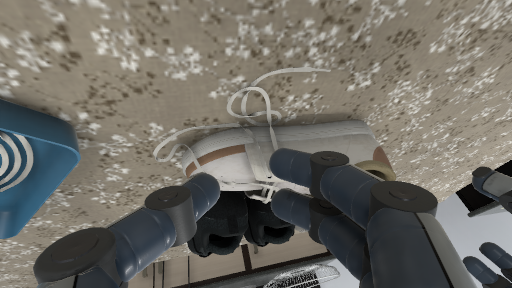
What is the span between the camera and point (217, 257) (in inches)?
45.61

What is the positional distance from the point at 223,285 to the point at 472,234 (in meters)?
1.60

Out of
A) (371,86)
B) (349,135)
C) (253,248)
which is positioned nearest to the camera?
(371,86)

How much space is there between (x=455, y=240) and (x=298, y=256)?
125.0 cm

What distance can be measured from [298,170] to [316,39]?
0.18 metres

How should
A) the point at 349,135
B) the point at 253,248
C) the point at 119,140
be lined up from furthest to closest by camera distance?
1. the point at 253,248
2. the point at 349,135
3. the point at 119,140

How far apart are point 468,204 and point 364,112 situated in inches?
44.52

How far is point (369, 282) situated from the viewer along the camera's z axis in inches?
2.95

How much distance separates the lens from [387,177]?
33.5cm

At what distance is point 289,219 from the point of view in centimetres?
11.9

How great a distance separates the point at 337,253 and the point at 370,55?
0.25 m

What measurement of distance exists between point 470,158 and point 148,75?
2.502 feet

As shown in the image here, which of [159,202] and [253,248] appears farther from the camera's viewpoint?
[253,248]

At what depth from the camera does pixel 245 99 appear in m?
0.28

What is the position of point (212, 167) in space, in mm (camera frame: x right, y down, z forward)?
(-53, 29, 300)

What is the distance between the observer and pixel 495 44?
30.2 centimetres

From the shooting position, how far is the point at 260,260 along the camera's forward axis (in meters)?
1.18

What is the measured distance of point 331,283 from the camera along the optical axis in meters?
1.47

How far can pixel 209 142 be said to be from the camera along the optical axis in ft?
1.00

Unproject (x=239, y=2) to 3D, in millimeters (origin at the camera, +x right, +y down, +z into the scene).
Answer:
(-13, -114, 197)

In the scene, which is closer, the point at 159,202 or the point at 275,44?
the point at 159,202

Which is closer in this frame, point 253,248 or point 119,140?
point 119,140

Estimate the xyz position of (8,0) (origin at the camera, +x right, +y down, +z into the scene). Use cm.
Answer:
(-16.4, -9.5, 16.3)
